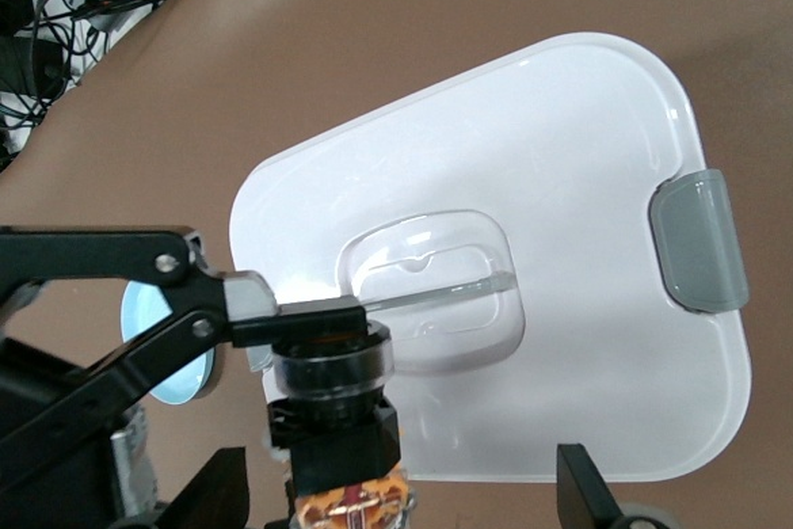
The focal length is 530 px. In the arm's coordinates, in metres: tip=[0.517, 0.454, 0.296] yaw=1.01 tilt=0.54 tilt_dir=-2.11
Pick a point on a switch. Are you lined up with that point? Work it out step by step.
Switch: at (354, 517)
Spot straight below the gripper: (402, 455)
Offset right in the picture ≈ -0.001 m
Offset up in the picture ≈ -0.009 m
Picture right, in the arm's axes = (cos(yaw), sin(yaw)) = (cos(1.01), sin(1.01)) = (0.532, 0.847)
Picture up, in the arm's axes = (-sin(yaw), cos(yaw)) = (-0.847, 0.532)
Move = offset right × picture right + offset up × picture up = -0.001 × (0.532, 0.847) + (-0.009) × (-0.847, 0.532) = (0.007, -0.006) m
Target = tip + move = (0.517, 0.454) + (0.007, -0.006) = (0.524, 0.448) m
Length of the move = √(0.007² + (-0.006)²) = 0.009 m
Lined up (within 0.02 m)? 0.009 < 0.02, so yes
